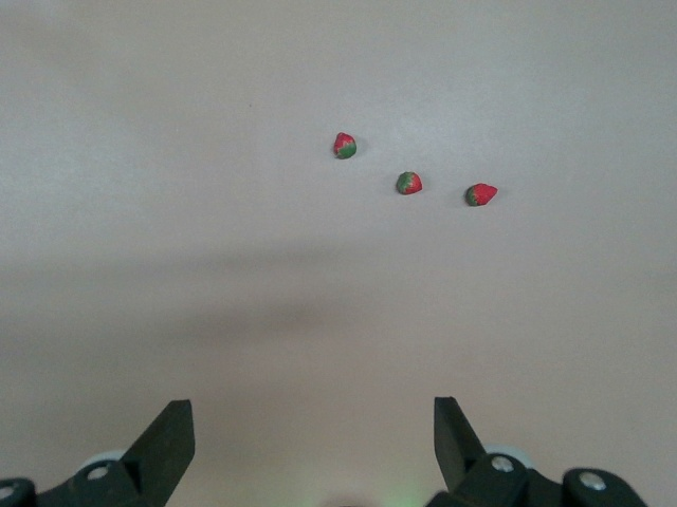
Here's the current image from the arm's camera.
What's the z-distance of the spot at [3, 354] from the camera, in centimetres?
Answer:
About 67.5 cm from the camera.
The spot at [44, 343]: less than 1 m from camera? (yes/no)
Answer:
yes
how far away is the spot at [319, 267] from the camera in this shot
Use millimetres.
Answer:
638 mm.
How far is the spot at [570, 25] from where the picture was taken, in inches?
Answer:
That's 22.0 in.
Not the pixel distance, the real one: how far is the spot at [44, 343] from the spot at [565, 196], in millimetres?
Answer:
Around 857 mm.
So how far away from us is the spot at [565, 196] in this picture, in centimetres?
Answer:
Close to 60.2 cm.
